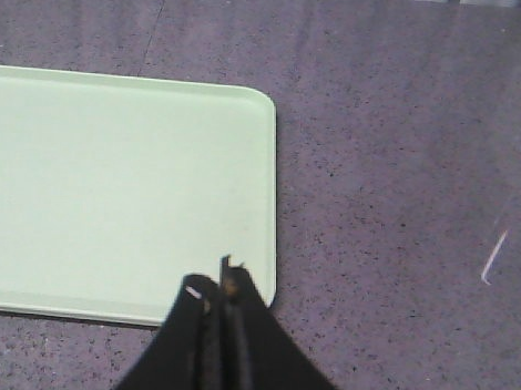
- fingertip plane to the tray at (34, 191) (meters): 0.29
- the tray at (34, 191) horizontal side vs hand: left
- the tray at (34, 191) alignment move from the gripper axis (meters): 0.14 to the left and 0.10 down
